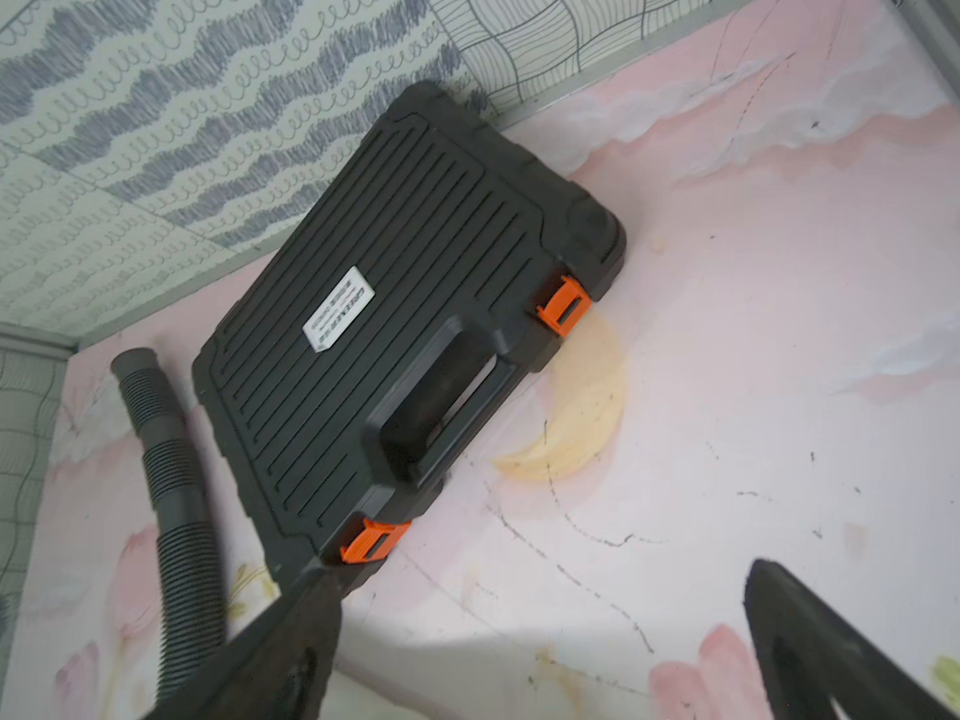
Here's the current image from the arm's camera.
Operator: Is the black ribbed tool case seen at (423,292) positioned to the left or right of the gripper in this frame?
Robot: left
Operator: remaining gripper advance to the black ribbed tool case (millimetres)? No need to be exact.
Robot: 265 millimetres
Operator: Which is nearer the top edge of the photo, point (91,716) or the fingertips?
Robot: the fingertips
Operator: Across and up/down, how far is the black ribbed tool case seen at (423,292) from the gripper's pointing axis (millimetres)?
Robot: 94 millimetres to the left, 37 millimetres down
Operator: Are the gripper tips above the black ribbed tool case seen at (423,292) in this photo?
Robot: no
